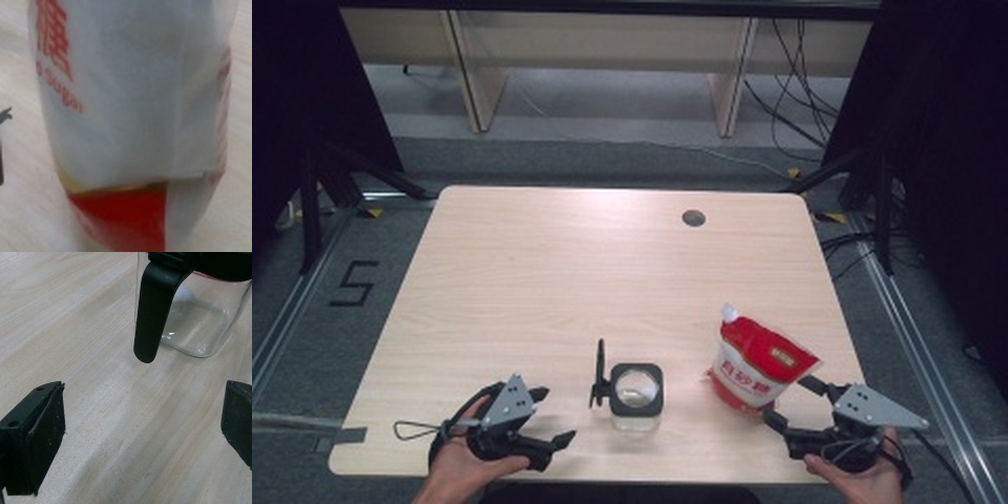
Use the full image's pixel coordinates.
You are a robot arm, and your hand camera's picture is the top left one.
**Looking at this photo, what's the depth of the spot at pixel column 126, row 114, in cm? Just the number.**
9.8

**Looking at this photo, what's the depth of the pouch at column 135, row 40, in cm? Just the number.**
8.2

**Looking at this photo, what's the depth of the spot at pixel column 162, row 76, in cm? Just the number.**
8.7

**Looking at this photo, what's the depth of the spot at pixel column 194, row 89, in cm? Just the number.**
9.0

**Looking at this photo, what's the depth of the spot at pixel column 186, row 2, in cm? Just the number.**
7.5

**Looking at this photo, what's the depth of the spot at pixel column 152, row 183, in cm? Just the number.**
11.6

